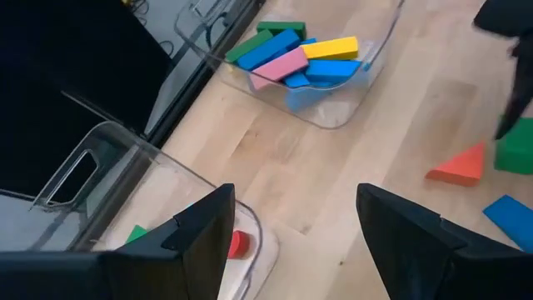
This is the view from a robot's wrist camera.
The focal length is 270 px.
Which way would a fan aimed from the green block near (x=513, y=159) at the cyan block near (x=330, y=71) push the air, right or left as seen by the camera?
left
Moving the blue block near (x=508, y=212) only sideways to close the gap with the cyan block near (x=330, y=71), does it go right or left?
left
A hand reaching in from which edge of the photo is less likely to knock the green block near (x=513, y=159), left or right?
left
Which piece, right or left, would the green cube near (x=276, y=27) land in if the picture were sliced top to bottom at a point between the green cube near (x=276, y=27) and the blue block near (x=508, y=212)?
left
